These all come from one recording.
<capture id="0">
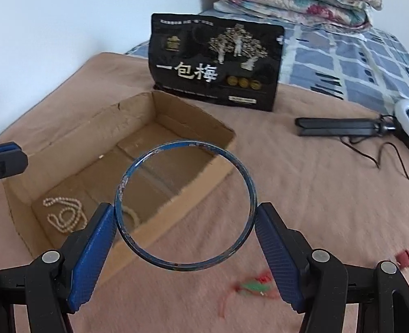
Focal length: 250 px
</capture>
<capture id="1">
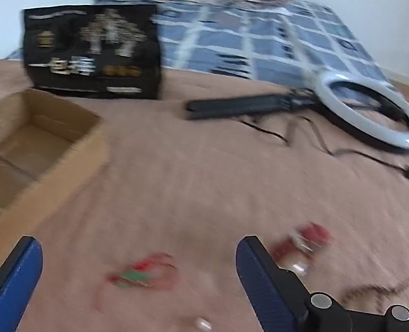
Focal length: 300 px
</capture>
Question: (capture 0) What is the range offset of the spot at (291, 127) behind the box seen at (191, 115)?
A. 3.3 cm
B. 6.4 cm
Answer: B

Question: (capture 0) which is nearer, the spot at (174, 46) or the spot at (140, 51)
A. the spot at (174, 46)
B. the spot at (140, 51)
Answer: A

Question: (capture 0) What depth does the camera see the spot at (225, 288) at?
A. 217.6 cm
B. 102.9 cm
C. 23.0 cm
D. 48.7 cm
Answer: C

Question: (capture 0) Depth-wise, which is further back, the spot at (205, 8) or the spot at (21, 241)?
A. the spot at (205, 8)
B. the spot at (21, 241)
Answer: A

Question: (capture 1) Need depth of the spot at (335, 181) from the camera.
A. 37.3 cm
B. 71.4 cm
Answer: A

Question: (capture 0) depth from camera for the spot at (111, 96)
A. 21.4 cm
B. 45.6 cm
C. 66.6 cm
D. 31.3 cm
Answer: B

